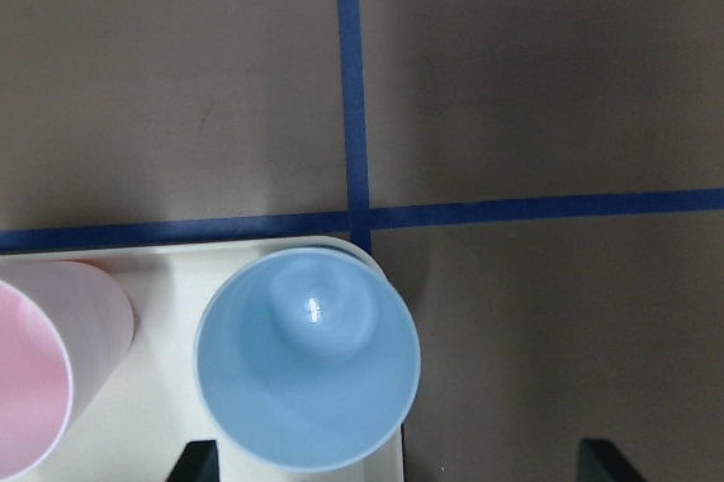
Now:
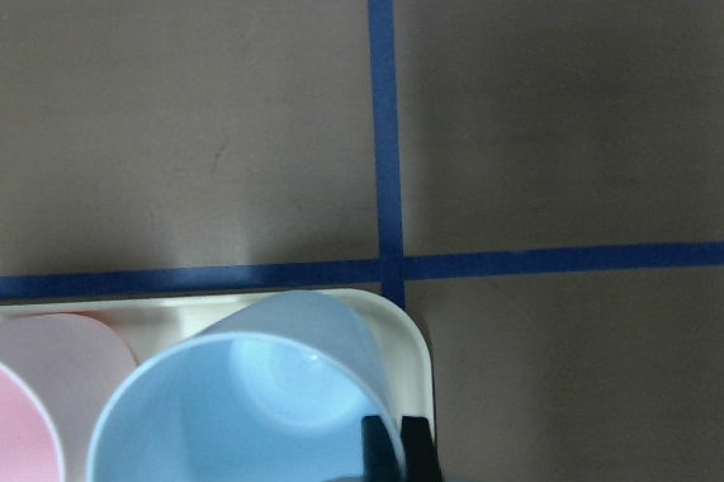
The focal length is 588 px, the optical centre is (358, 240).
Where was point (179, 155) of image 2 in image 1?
[169, 119]
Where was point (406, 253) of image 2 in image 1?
[372, 205]
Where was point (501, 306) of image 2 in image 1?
[456, 252]
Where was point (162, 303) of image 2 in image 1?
[155, 251]
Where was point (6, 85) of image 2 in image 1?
[12, 57]
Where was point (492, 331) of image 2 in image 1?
[449, 274]
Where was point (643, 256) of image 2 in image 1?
[580, 207]
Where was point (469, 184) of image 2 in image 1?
[427, 144]
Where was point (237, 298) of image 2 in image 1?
[224, 245]
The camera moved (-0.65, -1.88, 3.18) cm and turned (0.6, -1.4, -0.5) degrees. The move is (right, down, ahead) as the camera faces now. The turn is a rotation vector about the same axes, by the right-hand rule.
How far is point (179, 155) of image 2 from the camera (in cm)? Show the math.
Match in image 1: (169, 119)
Lens distortion: small
Without the rotation = (169, 119) rotated by (-0.6, 1.4, 0.5) degrees = (186, 125)
Shift in y = 125 - 155 = -30 px
Pixels from centre = 125 - 240 = -115 px
Depth = (focal length × move down - pixels from centre × move ahead) / shift = (588 × (-1.88) - (-115) × 3.18) / (-30) = (-1105.44 - (-365.7)) / (-30) = -739.74 / (-30) = 24.7 cm
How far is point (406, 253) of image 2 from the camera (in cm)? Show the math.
Match in image 1: (372, 205)
Lens distortion: small
Without the rotation = (372, 205) rotated by (-0.6, 1.4, 0.5) degrees = (387, 211)
Shift in y = 211 - 253 = -42 px
Pixels from centre = 211 - 240 = -29 px
Depth = (focal length × move down - pixels from centre × move ahead) / shift = (588 × (-1.88) - (-29) × 3.18) / (-42) = (-1105.44 - (-92.22)) / (-42) = -1013.22 / (-42) = 24.1 cm
